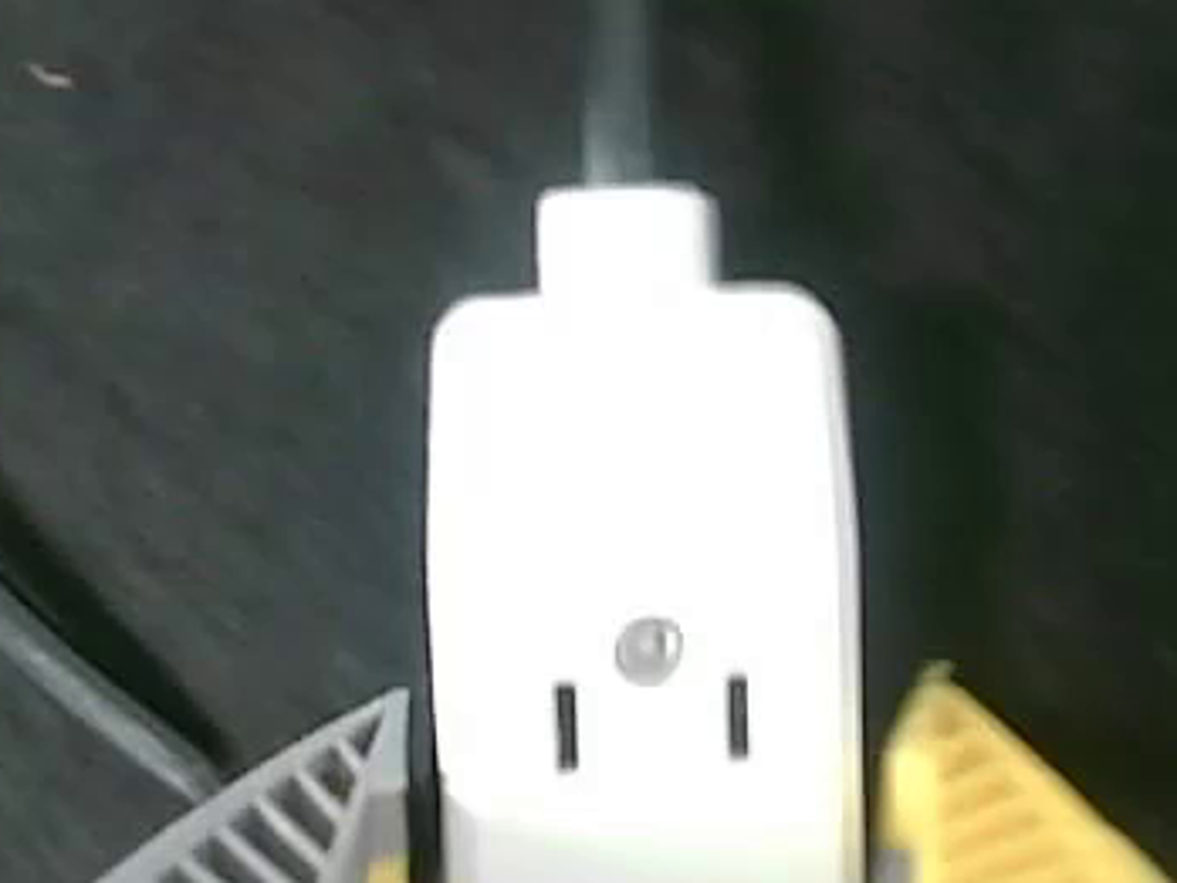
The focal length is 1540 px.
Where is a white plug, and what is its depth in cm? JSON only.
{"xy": [637, 509], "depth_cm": 10.7}
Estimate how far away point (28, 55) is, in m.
0.145
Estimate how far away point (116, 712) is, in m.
0.146
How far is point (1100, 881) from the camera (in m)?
0.098
